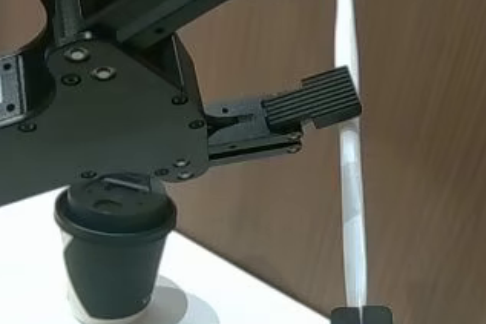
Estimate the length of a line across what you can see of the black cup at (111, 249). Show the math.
Physical size ≈ 7.5 cm
Edges: (65, 259), (167, 237)
Apparent size = √((167 − 65)² + (259 − 237)²) = 104 px
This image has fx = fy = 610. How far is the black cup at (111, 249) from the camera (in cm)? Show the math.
Distance = focal length × physical size / apparent size = 610 × 7.5 / 104 = 44.0 cm
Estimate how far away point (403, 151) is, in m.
0.470
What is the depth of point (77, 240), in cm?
42.4
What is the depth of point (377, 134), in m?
0.478
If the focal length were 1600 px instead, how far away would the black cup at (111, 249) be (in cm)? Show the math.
Distance = focal length × physical size / apparent size = 1600 × 7.5 / 104 = 115.4 cm
